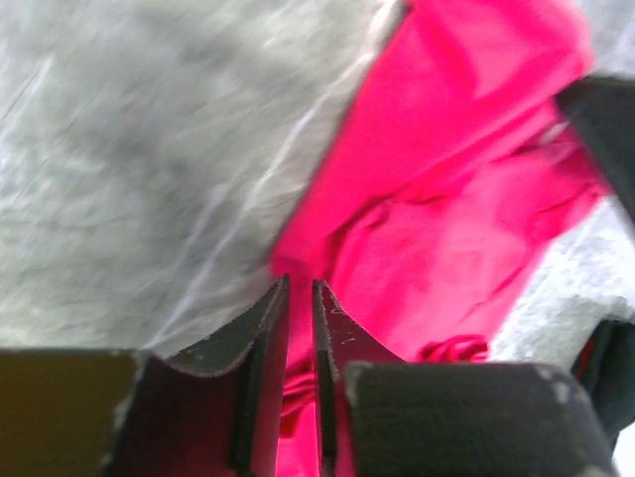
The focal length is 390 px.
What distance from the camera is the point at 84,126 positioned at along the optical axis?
0.107 meters

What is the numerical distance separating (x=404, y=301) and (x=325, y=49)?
12.8 centimetres

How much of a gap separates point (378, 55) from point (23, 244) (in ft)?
0.445

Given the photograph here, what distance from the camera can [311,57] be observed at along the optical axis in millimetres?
134

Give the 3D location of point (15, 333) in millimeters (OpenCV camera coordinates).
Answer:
(-94, 29, 120)

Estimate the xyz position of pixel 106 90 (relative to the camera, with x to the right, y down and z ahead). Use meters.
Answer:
(-0.058, -0.041, 0.106)

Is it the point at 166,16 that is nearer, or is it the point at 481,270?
the point at 166,16

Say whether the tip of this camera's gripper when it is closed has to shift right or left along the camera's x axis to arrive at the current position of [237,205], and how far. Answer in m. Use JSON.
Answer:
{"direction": "left", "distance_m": 0.023}

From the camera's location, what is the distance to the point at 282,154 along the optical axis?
0.474ft

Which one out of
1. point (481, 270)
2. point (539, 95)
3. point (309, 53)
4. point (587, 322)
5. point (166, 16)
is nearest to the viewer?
point (166, 16)

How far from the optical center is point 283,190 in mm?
151

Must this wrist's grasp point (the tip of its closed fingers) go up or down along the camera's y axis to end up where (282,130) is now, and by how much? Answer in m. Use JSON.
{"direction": "up", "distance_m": 0.057}

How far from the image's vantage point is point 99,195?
0.116 meters

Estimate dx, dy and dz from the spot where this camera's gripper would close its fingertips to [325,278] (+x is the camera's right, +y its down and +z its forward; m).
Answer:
(0.010, -0.001, 0.026)

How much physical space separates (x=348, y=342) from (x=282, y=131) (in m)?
0.084

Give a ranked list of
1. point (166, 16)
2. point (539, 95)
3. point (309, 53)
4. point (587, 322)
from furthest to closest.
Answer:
point (587, 322) > point (539, 95) > point (309, 53) > point (166, 16)

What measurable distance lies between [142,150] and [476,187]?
147mm

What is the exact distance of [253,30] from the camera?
0.120 m

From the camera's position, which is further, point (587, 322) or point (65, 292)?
point (587, 322)

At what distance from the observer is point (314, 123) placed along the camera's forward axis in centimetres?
14.6

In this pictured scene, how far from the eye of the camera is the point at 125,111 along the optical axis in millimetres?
111

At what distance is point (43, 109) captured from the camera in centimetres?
10.0

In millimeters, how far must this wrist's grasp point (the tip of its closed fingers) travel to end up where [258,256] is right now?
23

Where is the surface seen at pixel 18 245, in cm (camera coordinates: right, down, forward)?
(-8.6, 0.1, 11.0)

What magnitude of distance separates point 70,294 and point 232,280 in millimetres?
56

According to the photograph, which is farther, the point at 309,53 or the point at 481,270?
the point at 481,270

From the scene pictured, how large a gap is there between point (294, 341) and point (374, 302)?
43mm
